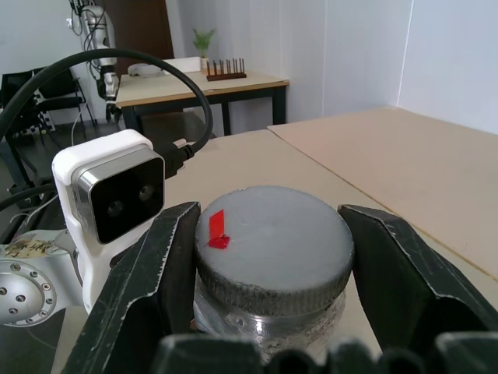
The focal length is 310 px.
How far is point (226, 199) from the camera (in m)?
0.10
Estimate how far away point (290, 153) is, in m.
0.63
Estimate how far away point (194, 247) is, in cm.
8.5
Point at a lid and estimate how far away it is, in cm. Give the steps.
Location: (270, 242)
Opposite edges: (197, 250), (352, 250)
Size in pixels = 352 - 197 = 155 px
True size ≈ 4.2 cm
Depth = focal length · true size / size in pixels = 310 · 4.2 / 155 = 8.4 cm
